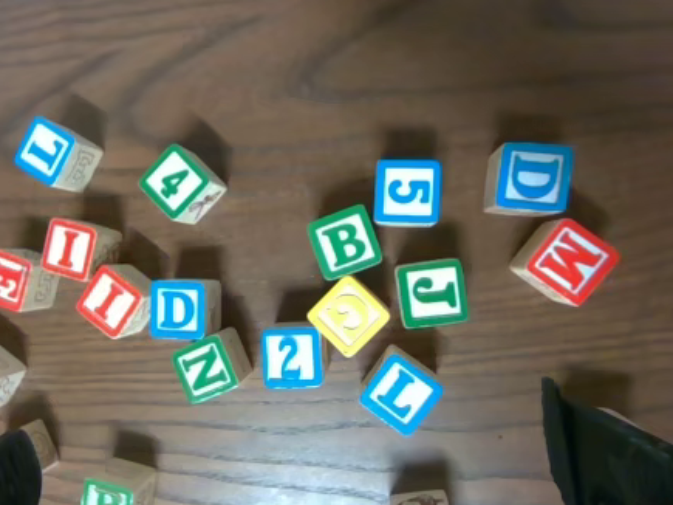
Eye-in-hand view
<question>depth from camera for the blue block at column 50, row 140</question>
<answer>10.9 in.</answer>
<question>In this image, is the yellow cube at column 348, row 315 narrower than 1.7 in? Return a boolean.</question>
<answer>True</answer>
<question>Give me the range from the camera to the yellow cube at column 348, row 315.</question>
<answer>9.7 in.</answer>
